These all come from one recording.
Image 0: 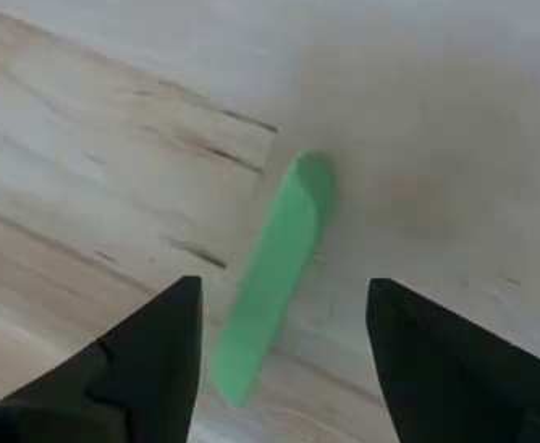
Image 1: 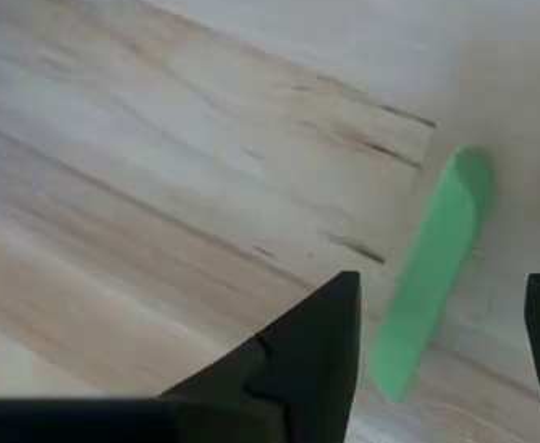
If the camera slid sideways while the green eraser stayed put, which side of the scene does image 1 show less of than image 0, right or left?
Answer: right
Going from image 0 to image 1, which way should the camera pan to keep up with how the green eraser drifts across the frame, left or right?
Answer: right
